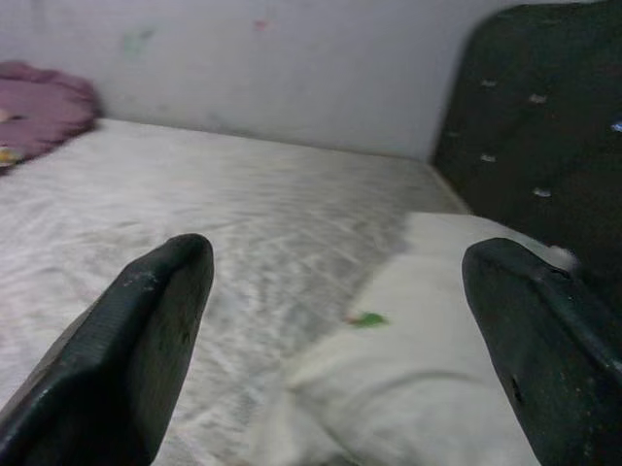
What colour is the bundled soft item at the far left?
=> It is a dull purple.
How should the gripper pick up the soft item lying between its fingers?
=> Pinch a raised edge or corner of the fabric and lift it gently.
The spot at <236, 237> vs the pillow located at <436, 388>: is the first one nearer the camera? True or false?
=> False
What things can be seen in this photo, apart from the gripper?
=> A white pillow, a patterned grey-white bed surface, a purple soft item, a dark padded headboard and a pale wall.
